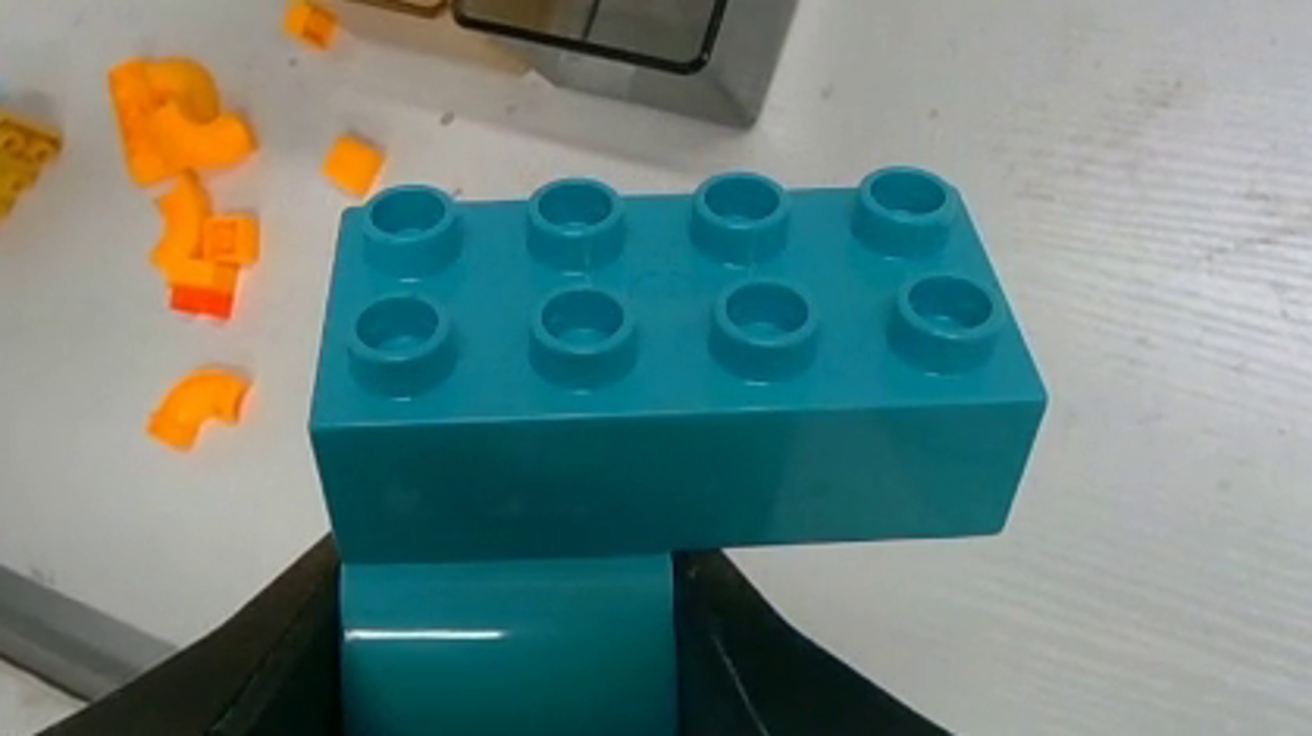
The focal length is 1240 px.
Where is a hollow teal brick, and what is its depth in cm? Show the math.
Position in the image: (571, 374)
Edge pixels: (318, 378), (1029, 350)
Span in pixels = √((1029 − 318)² + (378 − 350)²) = 712 px
Real span ≈ 6.6 cm
Depth = focal length × real span / span in pixels = 1240 × 6.6 / 712 = 11.5 cm
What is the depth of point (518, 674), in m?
0.115
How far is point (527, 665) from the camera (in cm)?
11.5
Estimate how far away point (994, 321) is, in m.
0.114
